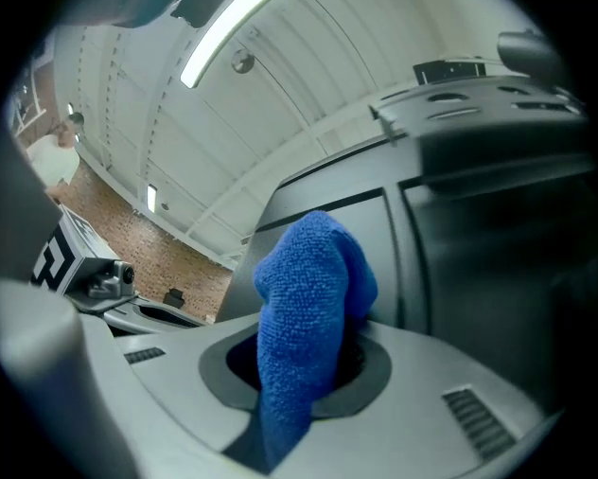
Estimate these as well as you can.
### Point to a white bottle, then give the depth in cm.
I don't see any white bottle in this image.

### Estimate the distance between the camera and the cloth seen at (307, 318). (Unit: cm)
Approx. 4.5 centimetres.

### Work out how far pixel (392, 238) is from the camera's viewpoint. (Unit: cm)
Approx. 11.1 centimetres.

